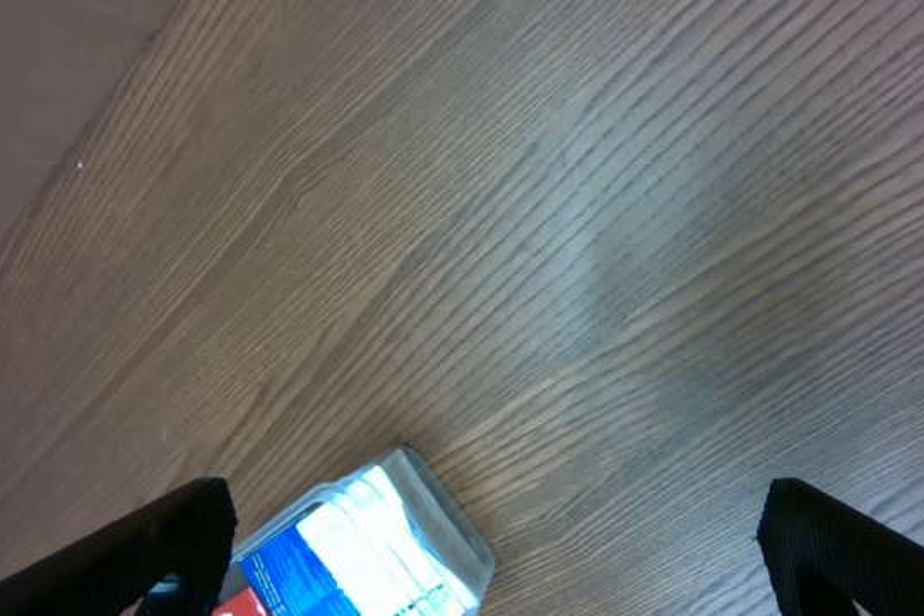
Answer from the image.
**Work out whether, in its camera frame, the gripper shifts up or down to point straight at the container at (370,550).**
down

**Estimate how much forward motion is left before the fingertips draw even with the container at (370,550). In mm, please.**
189

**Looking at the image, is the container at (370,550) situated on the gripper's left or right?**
left

